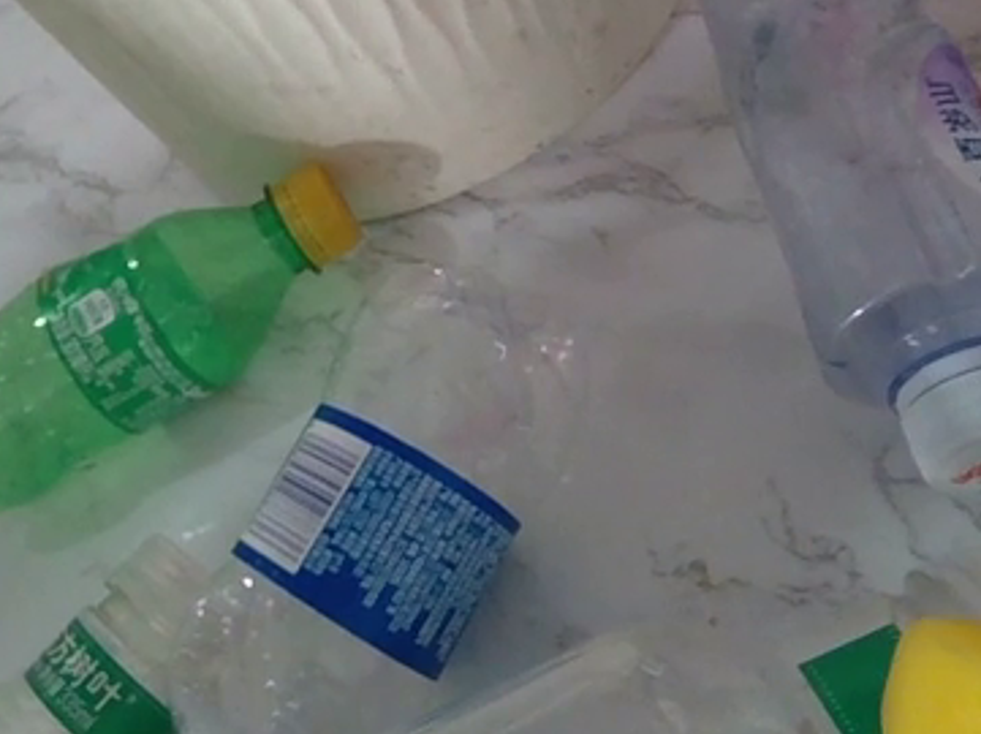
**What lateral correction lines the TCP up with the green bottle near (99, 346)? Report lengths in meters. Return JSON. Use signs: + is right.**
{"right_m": -0.078}

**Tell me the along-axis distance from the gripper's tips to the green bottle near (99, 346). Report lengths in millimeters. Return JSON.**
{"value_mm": 203}

